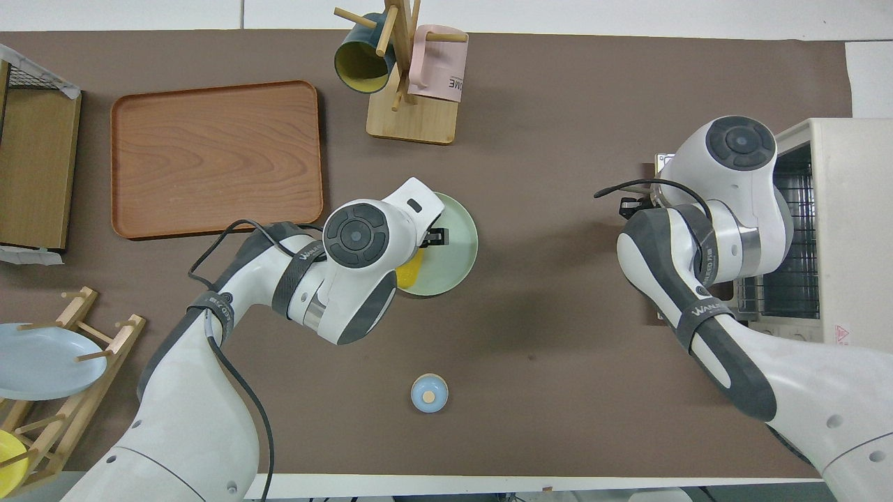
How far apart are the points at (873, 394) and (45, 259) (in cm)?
113.5
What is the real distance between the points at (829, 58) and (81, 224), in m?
1.395
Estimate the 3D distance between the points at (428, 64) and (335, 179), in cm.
29.1
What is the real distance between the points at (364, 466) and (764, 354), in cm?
64.4
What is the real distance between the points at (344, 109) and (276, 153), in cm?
14.7
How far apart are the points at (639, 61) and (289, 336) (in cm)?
81.0
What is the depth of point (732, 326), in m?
0.437
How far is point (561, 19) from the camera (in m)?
0.891
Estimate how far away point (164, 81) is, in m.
0.879
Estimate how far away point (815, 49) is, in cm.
88.2
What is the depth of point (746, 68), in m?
0.883
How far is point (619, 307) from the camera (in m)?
0.846
